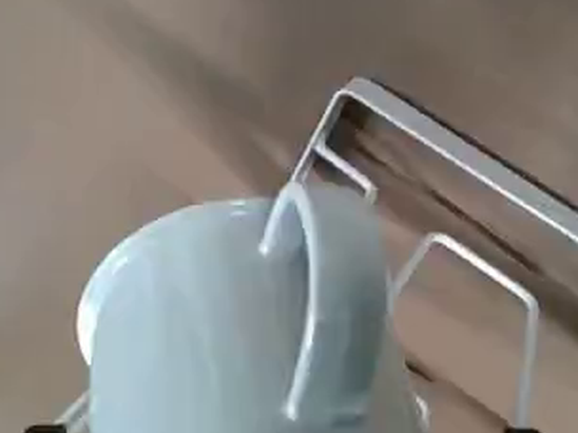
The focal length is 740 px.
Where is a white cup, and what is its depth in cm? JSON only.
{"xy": [259, 428], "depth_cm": 11.5}
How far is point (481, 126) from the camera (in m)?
0.236
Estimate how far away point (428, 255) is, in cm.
26.5
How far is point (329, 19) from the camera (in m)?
0.242
